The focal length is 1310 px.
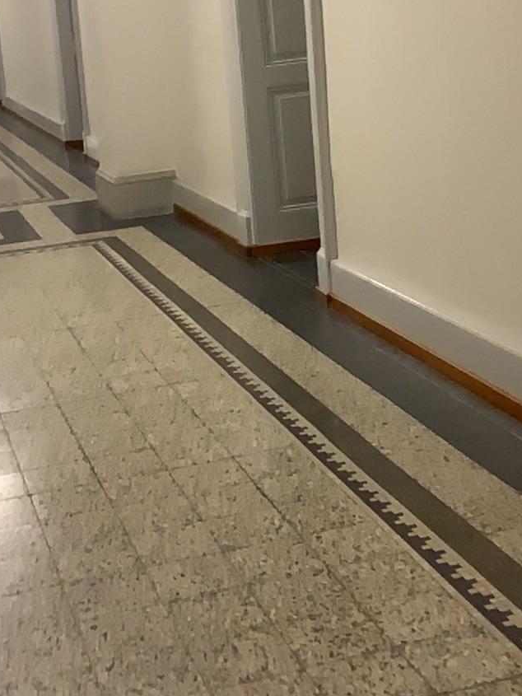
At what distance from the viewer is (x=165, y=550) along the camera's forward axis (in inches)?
131

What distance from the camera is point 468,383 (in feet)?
14.3

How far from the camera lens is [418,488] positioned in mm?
3559

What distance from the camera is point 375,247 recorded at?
196 inches

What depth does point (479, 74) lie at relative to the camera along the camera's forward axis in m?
3.98

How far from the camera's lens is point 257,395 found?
442 cm

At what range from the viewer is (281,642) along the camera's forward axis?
2.85m

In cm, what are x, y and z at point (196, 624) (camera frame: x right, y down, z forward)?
(-14, 60, 295)

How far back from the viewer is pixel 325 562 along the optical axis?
320 cm

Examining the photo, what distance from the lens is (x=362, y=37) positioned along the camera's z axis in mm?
4724

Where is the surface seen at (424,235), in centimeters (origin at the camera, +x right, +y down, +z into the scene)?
(57, -39, 459)
